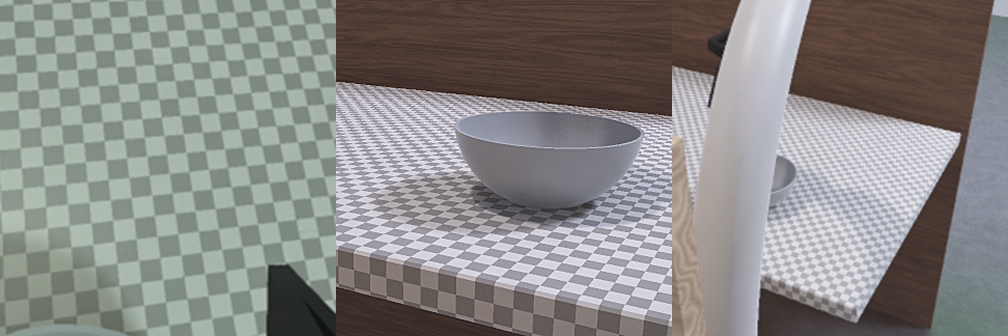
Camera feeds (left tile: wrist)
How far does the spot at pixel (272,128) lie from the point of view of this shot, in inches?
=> 11.5 inches, roughly.
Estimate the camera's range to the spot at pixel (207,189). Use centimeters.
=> 27.5 centimeters from the camera.
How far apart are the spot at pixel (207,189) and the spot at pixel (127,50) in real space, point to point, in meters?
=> Just about 0.107 meters.
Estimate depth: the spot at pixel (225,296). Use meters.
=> It's roughly 0.258 meters from the lens.
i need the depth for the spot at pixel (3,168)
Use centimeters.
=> I'd estimate 26.3 centimeters.
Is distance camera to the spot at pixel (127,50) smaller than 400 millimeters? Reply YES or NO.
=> YES
